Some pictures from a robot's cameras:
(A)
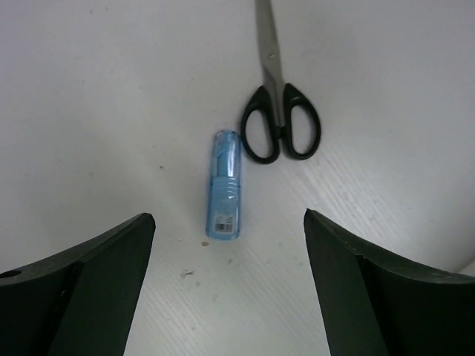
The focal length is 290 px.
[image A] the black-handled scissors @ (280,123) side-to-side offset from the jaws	right: 3.8 cm
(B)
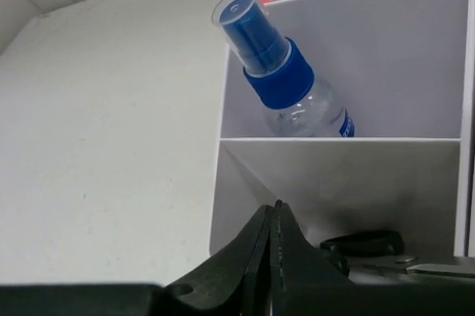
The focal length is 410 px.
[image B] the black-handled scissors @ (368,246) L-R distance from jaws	right: 3.9 cm
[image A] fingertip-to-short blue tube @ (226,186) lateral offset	left: 0.4 cm
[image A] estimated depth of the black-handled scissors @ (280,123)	23.1 cm
